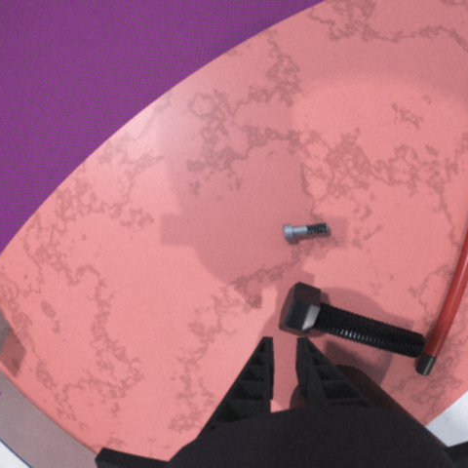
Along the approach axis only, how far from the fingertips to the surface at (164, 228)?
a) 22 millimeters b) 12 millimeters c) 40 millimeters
c) 40 millimeters
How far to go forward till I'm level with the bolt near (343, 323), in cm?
2.3 centimeters.
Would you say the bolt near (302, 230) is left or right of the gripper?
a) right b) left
a) right
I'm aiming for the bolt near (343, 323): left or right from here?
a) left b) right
b) right
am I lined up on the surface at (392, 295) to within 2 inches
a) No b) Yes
a) No
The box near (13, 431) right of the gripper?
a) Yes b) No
b) No
